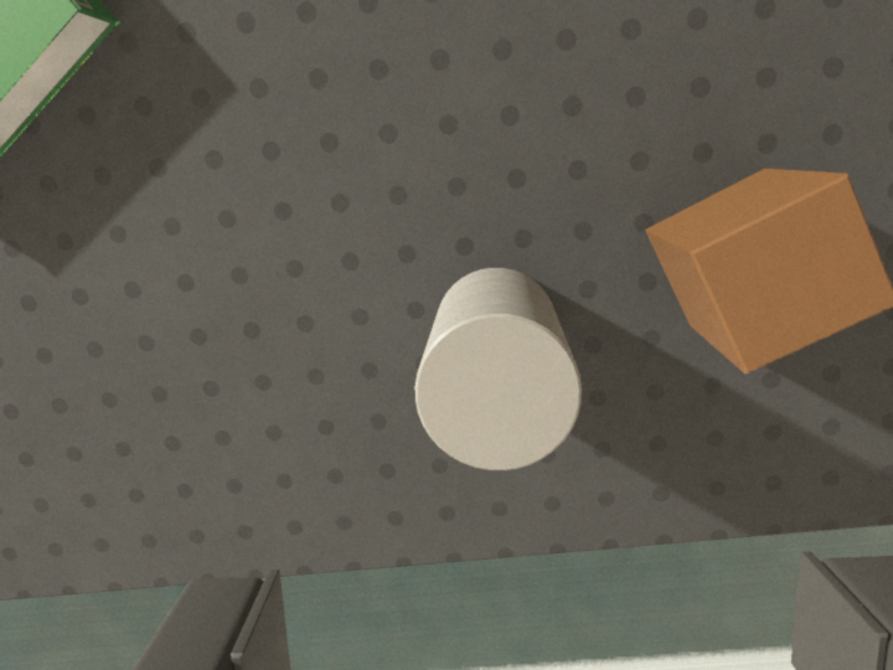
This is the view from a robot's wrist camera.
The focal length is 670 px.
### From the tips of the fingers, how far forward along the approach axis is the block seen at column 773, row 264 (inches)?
5.2 inches.

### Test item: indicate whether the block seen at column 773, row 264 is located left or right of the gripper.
Right.

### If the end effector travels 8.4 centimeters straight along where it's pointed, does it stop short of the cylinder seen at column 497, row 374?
Yes.

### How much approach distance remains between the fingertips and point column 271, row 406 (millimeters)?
213 millimeters.

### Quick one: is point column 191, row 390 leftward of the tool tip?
Yes.

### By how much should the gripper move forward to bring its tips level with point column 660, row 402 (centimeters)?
20.3 centimeters.

